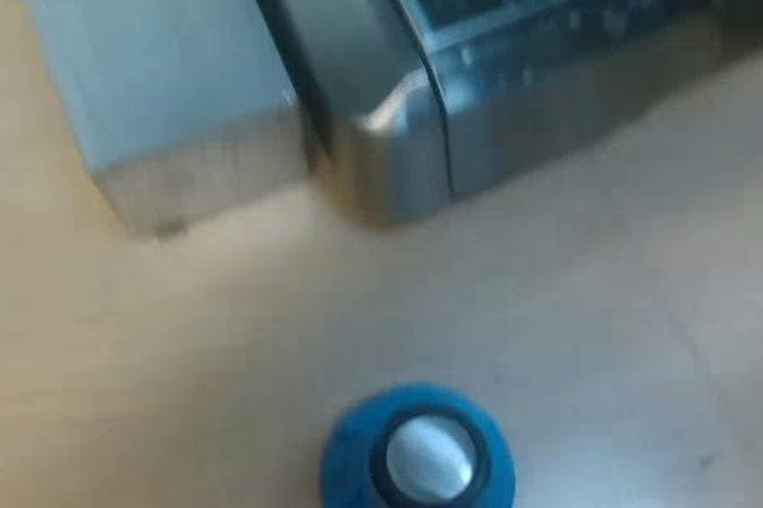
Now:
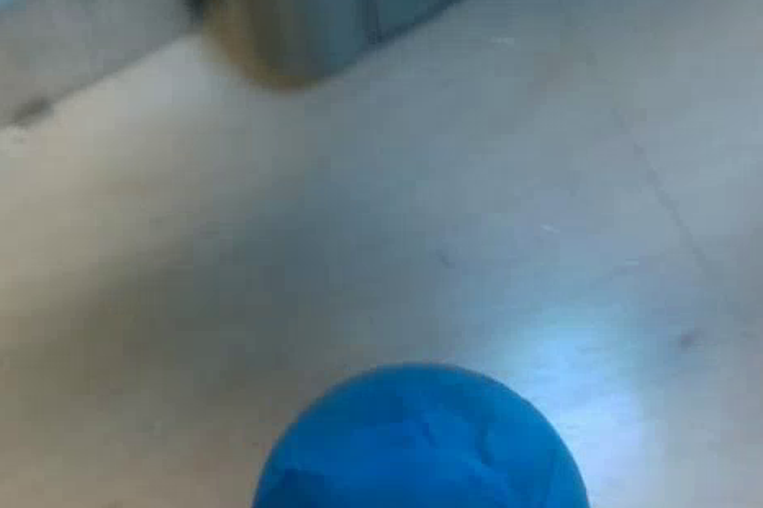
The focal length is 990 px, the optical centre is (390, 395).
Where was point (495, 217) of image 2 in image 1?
[540, 346]
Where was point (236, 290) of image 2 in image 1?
[318, 388]
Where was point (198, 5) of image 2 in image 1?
[311, 160]
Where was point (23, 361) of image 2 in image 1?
[136, 431]
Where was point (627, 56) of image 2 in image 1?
[659, 226]
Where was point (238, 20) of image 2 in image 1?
[345, 172]
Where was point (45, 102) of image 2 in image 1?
[182, 223]
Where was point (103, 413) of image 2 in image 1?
[196, 480]
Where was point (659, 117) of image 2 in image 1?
[683, 276]
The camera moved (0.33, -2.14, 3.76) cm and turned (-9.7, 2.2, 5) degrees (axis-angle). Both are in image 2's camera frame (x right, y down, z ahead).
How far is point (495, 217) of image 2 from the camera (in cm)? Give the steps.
Match in image 1: (540, 346)
Lens distortion: small
Without the rotation = (540, 346) rotated by (9.7, -2.2, -5) degrees = (492, 164)
Parallax in y = 164 - 217 = -53 px
Pixels from centre = 164 - 395 = -231 px
Depth = (focal length * move down - pixels from centre * move ahead) / parallax = (990 * (-2.14) - (-231) * 3.76) / (-53) = (-2118.6 - (-868.56)) / (-53) = -1250.04 / (-53) = 23.6 cm
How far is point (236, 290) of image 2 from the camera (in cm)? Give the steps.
Match in image 1: (318, 388)
Lens distortion: small
Without the rotation = (318, 388) rotated by (9.7, -2.2, -5) degrees = (270, 227)
Parallax in y = 227 - 290 = -63 px
Pixels from centre = 227 - 395 = -168 px
Depth = (focal length * move down - pixels from centre * move ahead) / parallax = (990 * (-2.14) - (-168) * 3.76) / (-63) = (-2118.6 - (-631.68)) / (-63) = -1486.92 / (-63) = 23.6 cm
